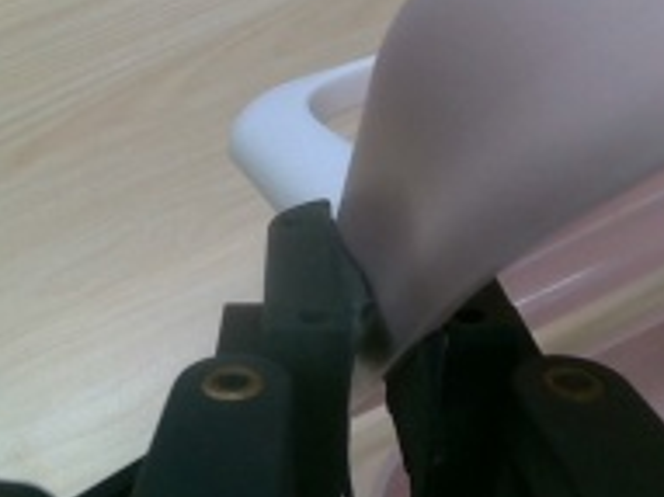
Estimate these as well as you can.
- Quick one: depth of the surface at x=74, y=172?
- Roughly 33.4 cm from the viewpoint.
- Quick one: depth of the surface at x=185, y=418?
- Roughly 6.8 cm from the viewpoint.
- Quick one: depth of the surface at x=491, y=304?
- Roughly 8.7 cm from the viewpoint.
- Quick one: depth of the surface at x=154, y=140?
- Roughly 34.3 cm from the viewpoint.
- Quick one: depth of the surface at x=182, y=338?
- Roughly 31.9 cm from the viewpoint.
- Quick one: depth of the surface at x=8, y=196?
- Roughly 32.7 cm from the viewpoint.
